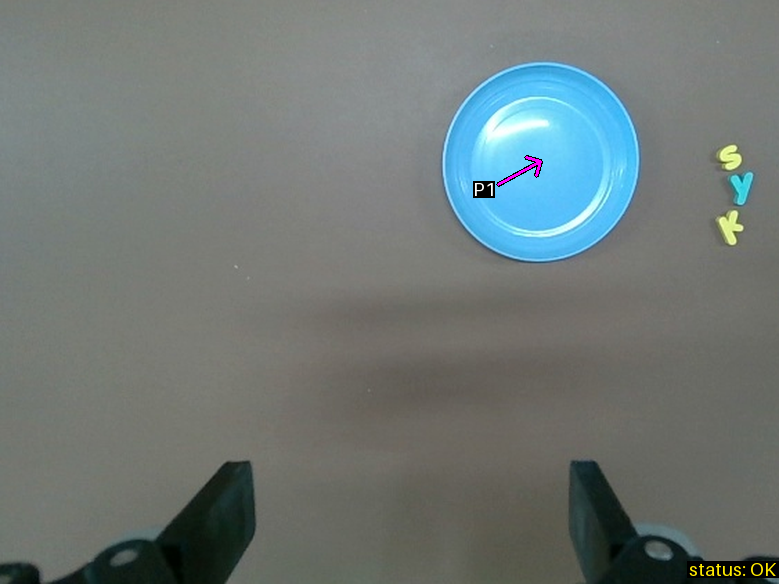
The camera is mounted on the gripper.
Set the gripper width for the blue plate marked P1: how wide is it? 0.199 meters
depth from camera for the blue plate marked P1 0.557 meters
